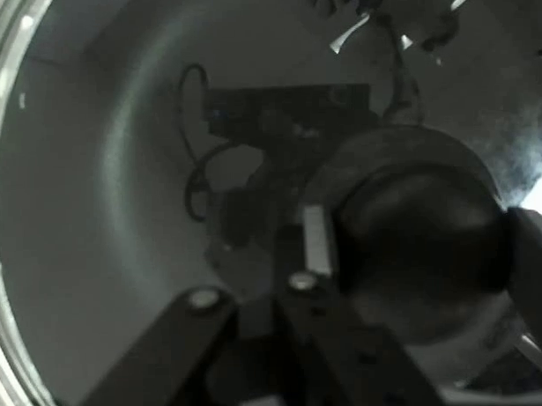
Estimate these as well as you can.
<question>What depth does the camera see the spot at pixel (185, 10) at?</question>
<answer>Roughly 203 mm from the viewpoint.</answer>
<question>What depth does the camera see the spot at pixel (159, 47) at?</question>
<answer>Roughly 205 mm from the viewpoint.</answer>
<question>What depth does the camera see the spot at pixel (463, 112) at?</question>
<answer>Roughly 213 mm from the viewpoint.</answer>
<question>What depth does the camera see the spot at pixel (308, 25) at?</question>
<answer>Roughly 207 mm from the viewpoint.</answer>
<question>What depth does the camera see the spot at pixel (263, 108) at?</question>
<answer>Roughly 210 mm from the viewpoint.</answer>
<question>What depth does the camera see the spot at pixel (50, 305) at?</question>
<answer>Roughly 210 mm from the viewpoint.</answer>
